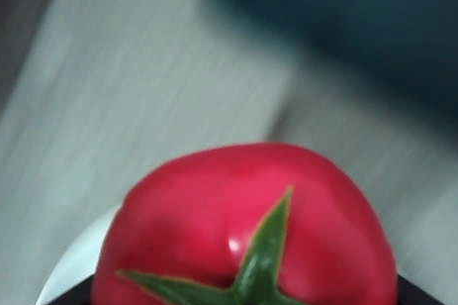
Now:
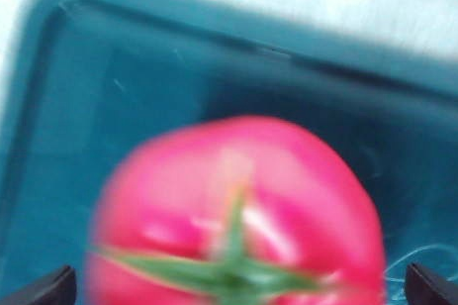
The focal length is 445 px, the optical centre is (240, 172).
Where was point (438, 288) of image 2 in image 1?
on the gripper
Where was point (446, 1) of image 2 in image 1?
out of view
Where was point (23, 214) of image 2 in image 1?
out of view
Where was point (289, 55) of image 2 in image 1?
out of view
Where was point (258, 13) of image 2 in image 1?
out of view
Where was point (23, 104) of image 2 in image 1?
out of view
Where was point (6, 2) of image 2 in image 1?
out of view
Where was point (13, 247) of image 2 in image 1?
out of view
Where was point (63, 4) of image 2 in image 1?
out of view
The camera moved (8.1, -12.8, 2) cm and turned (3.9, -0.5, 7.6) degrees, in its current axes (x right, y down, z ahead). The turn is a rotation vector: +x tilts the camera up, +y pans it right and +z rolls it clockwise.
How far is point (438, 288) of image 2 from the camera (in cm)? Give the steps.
Same point in image 1: it moves with the camera, so can't triangulate
Depth ≈ 10.5 cm
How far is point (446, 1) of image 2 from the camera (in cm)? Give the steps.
Same point in image 1: out of view, so can't triangulate
Depth ≈ 14.7 cm
